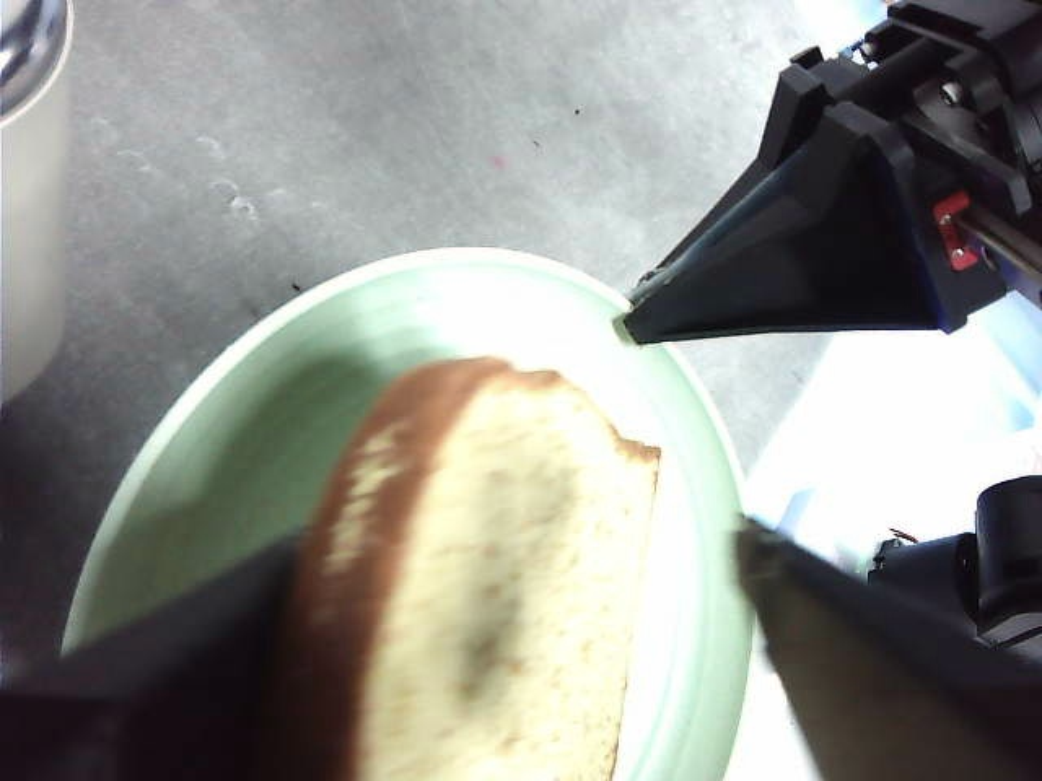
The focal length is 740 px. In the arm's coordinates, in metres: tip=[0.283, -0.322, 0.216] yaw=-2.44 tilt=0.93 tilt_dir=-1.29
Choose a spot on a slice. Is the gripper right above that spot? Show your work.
Slice: pixel (489, 619)
Going straight down, the gripper lands at: (532, 540)
Offset right in the picture ≈ -0.017 m
Offset up in the picture ≈ -0.017 m
Picture right, in the arm's axes = (cos(yaw), sin(yaw)) = (cos(-2.44), sin(-2.44)) = (-0.764, -0.645)
Picture up, in the arm's axes = (-sin(yaw), cos(yaw)) = (0.645, -0.764)
Move = offset right × picture right + offset up × picture up = -0.017 × (-0.764, -0.645) + (-0.017) × (0.645, -0.764) = (0.002, 0.024) m
Goal = tip + move = (0.283, -0.322) + (0.002, 0.024) = (0.285, -0.298) m
Length of the move = √(0.002² + 0.024²) = 0.024 m
Lined up (within 0.02 m)? 0.024 ≥ 0.02, so no
